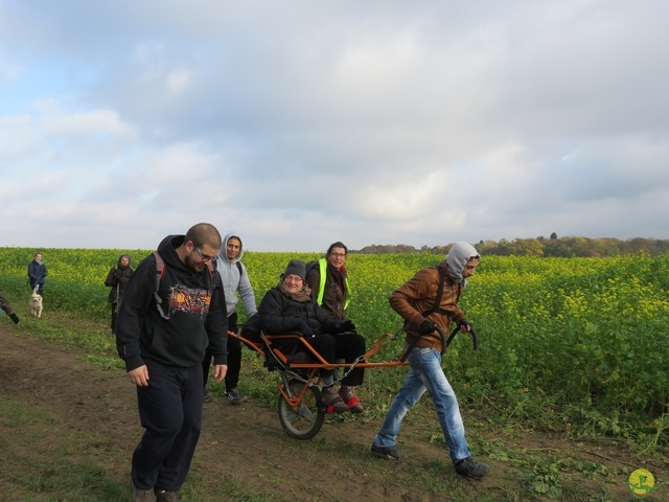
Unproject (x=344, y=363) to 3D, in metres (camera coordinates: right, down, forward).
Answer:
(0.10, 1.16, 5.62)

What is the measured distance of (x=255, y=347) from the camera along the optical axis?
236 inches

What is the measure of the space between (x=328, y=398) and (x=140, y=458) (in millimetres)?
2115

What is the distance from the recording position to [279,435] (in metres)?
6.01

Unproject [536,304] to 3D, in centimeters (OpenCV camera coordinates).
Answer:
(411, 109, 1107)

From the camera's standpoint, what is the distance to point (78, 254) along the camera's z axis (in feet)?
120

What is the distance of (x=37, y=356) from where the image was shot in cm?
1011

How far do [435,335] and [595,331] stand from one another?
10.3 ft

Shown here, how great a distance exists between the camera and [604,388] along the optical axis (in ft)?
23.2

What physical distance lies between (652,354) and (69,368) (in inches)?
339

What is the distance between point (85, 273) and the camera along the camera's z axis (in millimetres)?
24625

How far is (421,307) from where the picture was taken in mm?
5160

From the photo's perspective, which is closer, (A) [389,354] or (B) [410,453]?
(B) [410,453]

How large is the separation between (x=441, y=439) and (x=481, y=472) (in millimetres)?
1064

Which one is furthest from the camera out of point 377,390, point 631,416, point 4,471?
point 377,390

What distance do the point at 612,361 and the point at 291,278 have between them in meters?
4.34

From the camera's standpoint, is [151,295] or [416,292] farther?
[416,292]

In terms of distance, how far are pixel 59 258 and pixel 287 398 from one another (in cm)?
3401

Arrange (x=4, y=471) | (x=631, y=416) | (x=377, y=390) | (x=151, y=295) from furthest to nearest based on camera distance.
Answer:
(x=377, y=390) → (x=631, y=416) → (x=4, y=471) → (x=151, y=295)

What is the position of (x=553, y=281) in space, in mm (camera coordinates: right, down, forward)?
(6010, 846, 14938)

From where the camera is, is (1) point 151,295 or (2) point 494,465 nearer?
(1) point 151,295

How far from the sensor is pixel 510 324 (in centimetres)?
892

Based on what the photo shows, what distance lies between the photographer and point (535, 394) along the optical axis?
723cm
